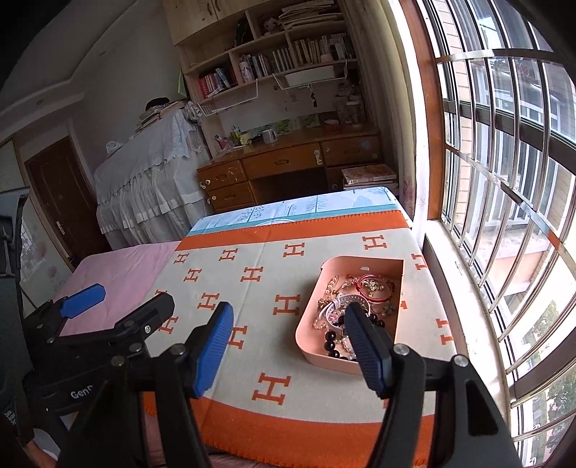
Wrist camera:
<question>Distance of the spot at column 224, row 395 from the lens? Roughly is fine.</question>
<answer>~0.26 m.</answer>
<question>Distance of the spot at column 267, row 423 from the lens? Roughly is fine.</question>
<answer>~0.22 m.</answer>
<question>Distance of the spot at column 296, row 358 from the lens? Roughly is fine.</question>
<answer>~0.29 m.</answer>
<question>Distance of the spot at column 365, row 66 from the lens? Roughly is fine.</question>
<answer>~0.87 m.</answer>
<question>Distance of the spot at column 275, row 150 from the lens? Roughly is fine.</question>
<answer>~1.20 m.</answer>
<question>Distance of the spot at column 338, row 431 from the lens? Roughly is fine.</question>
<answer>~0.19 m.</answer>
